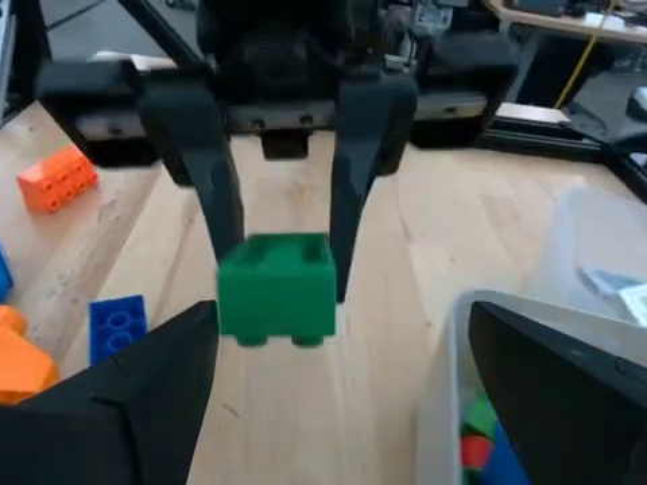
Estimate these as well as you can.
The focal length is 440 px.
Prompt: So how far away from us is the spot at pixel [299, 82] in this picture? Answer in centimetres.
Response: The estimated depth of the spot at pixel [299, 82] from the camera is 17.0 cm.

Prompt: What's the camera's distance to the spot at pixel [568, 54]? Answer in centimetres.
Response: In this image, the depth of the spot at pixel [568, 54] is roughly 202.6 cm.

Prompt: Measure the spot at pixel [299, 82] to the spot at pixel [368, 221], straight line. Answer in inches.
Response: The 3D distance between the spot at pixel [299, 82] and the spot at pixel [368, 221] comes to 9.6 in.

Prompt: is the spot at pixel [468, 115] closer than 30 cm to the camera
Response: yes

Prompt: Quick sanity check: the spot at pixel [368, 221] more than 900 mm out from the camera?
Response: no

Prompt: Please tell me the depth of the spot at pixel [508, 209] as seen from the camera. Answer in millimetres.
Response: The spot at pixel [508, 209] lies at roughly 454 mm from the camera.

